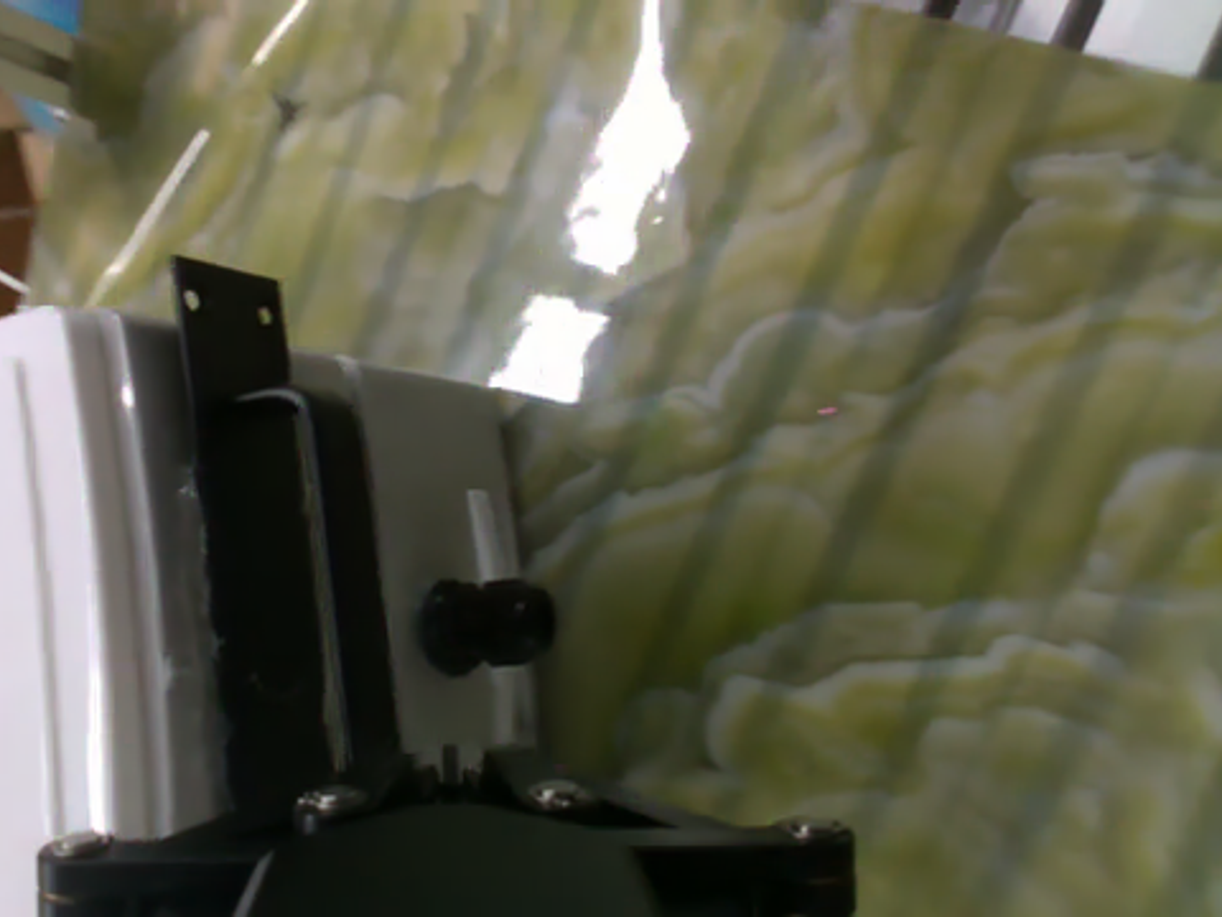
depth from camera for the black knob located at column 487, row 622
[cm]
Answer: 33.2 centimetres
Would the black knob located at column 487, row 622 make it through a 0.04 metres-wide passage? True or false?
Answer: true
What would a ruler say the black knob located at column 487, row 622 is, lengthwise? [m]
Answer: 0.038 metres
